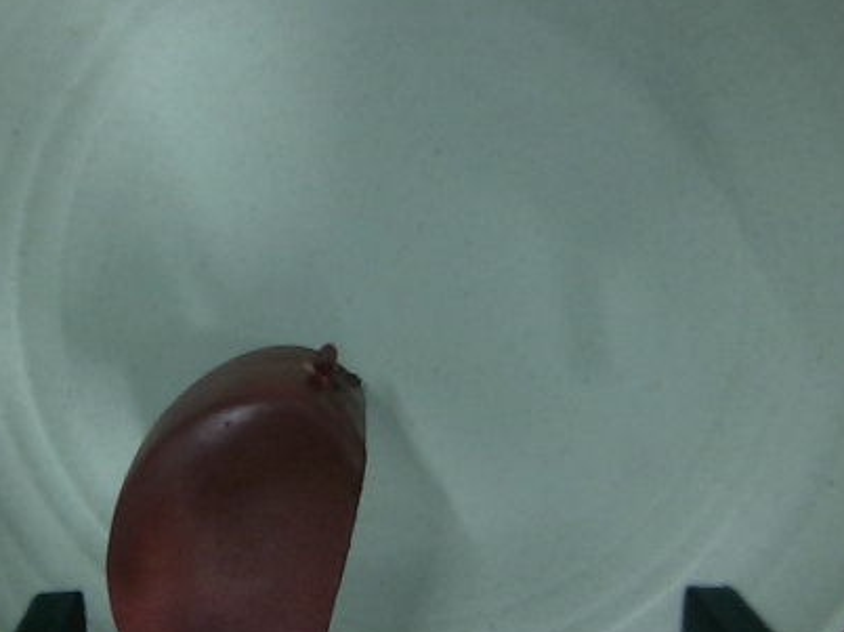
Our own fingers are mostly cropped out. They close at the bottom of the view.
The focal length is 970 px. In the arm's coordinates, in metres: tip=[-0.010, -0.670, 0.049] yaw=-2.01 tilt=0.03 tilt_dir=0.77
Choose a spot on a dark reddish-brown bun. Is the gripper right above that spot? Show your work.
Dark reddish-brown bun: pixel (240, 534)
Where the gripper would land: (367, 522)
Offset right in the picture ≈ -0.022 m
Offset up in the picture ≈ 0.012 m
Picture right, in the arm's axes = (cos(yaw), sin(yaw)) = (cos(-2.01), sin(-2.01)) = (-0.425, -0.905)
Picture up, in the arm's axes = (-sin(yaw), cos(yaw)) = (0.905, -0.425)
Move = offset right × picture right + offset up × picture up = -0.022 × (-0.425, -0.905) + 0.012 × (0.905, -0.425) = (0.020, 0.015) m
Goal = tip + move = (-0.010, -0.670) + (0.020, 0.015) = (0.010, -0.655) m
Length of the move = √(0.020² + 0.015²) = 0.025 m
Lined up (within 0.02 m)? 0.025 ≥ 0.02, so no
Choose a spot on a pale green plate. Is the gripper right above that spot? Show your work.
Pale green plate: pixel (467, 133)
Where the gripper would land: (367, 522)
Offset right in the picture ≈ 0.020 m
Offset up in the picture ≈ 0.079 m
Picture right, in the arm's axes = (cos(yaw), sin(yaw)) = (cos(-2.01), sin(-2.01)) = (-0.425, -0.905)
Picture up, in the arm's axes = (-sin(yaw), cos(yaw)) = (0.905, -0.425)
Move = offset right × picture right + offset up × picture up = 0.020 × (-0.425, -0.905) + 0.079 × (0.905, -0.425) = (0.063, -0.052) m
Goal = tip + move = (-0.010, -0.670) + (0.063, -0.052) = (0.053, -0.722) m
Length of the move = √(0.063² + (-0.052)²) = 0.082 m
Lined up (within 0.02 m)? 0.082 ≥ 0.02, so no
